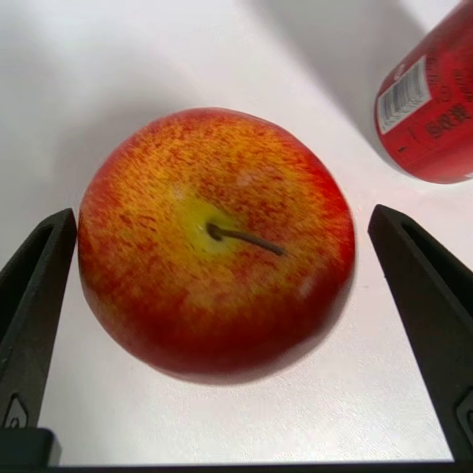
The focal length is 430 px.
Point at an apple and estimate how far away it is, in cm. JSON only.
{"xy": [217, 224], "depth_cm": 10.6}
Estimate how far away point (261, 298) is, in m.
0.106
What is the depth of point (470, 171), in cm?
16.1
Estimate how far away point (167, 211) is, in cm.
10.6
